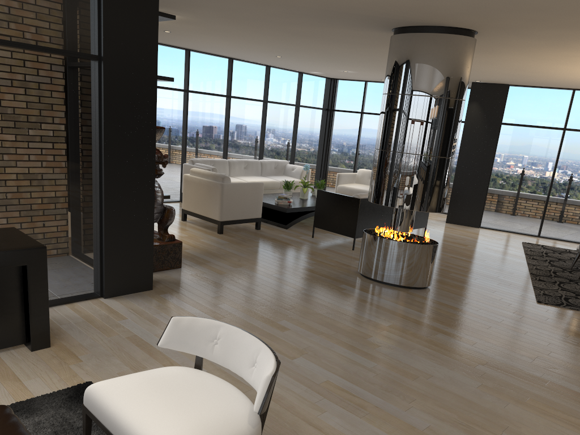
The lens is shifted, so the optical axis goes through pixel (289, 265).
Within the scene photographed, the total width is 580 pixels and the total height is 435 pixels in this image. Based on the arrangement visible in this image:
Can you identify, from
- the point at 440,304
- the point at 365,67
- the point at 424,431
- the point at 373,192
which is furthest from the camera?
the point at 365,67

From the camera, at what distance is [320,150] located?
39.8ft

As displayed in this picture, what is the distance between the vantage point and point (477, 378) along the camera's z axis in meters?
3.73

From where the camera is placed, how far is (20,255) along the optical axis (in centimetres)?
323

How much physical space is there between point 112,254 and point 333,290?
2276 millimetres

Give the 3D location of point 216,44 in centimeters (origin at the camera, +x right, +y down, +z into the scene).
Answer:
(-117, -350, 792)

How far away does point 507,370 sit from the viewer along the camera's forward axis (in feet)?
12.8

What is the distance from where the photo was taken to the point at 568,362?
4158mm

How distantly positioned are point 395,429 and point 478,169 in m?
7.98

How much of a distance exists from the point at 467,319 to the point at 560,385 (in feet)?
4.15

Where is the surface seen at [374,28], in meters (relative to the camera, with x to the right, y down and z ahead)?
(0.91, -2.55, 5.39)

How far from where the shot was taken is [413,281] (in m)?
5.64

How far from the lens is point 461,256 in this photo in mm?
7512

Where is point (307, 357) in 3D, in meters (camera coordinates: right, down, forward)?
(0.13, 0.70, 3.78)

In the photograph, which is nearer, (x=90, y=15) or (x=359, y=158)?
(x=90, y=15)

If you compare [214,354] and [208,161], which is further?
[208,161]

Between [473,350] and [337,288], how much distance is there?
1675 millimetres

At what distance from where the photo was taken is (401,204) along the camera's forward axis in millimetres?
5459

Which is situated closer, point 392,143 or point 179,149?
point 392,143

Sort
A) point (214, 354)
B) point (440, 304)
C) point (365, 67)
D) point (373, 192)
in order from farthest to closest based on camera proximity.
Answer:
1. point (365, 67)
2. point (373, 192)
3. point (440, 304)
4. point (214, 354)

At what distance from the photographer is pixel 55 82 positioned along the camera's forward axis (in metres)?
3.84

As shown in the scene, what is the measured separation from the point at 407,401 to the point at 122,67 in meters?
3.39

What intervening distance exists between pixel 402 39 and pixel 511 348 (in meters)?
3.24
